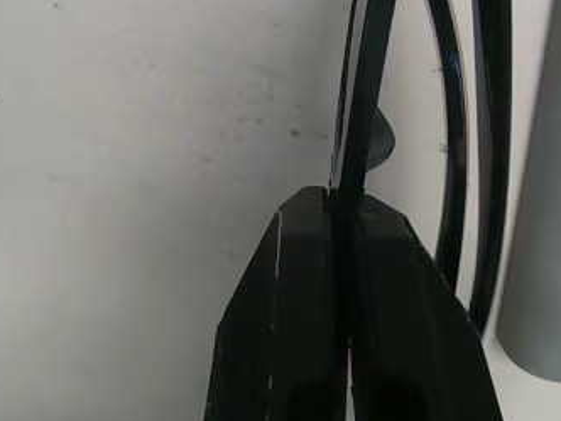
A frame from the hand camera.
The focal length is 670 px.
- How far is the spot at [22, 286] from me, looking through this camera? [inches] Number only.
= 7.3
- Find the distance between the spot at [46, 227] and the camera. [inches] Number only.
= 7.1
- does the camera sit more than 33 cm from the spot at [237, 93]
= no
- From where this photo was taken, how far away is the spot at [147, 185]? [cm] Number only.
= 18.1
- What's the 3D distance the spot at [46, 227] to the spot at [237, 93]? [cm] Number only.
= 6.3
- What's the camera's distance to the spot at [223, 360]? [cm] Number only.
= 8.8
